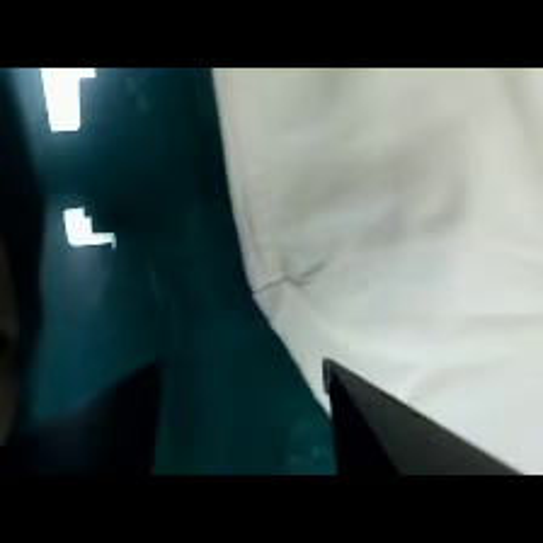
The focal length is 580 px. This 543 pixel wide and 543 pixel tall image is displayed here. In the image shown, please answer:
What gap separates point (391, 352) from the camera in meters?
0.236

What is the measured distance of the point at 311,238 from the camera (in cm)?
20.7

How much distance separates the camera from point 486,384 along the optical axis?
253 millimetres

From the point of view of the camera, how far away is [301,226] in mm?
204

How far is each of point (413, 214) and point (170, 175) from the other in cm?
8.7

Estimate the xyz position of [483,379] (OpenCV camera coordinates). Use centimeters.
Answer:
(9.9, 4.3, 25.1)

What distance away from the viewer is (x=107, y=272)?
0.658ft

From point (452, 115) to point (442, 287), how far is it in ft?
0.217

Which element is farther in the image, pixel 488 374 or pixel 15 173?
pixel 488 374

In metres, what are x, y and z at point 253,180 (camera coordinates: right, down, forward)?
(0.000, -0.033, 0.193)

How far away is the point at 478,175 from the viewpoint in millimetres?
205

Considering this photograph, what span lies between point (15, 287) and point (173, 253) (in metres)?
0.055

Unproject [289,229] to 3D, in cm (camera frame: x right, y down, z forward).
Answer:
(1.3, -1.8, 20.4)

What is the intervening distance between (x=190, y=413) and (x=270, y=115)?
12.0cm

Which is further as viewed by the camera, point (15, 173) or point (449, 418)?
point (449, 418)

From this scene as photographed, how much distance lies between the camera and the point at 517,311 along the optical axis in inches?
9.32

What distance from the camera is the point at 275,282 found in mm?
213

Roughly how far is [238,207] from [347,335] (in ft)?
0.231

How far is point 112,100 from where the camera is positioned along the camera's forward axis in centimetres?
17.5

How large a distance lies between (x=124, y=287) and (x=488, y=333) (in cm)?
14.8
